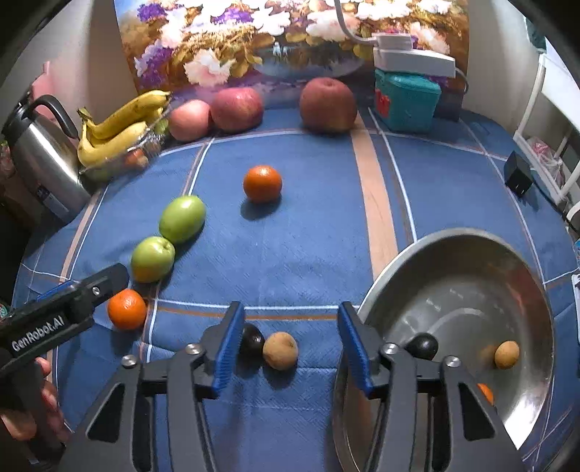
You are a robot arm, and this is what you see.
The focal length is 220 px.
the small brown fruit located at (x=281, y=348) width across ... 0.9in
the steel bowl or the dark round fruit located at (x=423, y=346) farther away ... The steel bowl
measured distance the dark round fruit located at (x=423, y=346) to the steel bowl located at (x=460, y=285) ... 3.0in
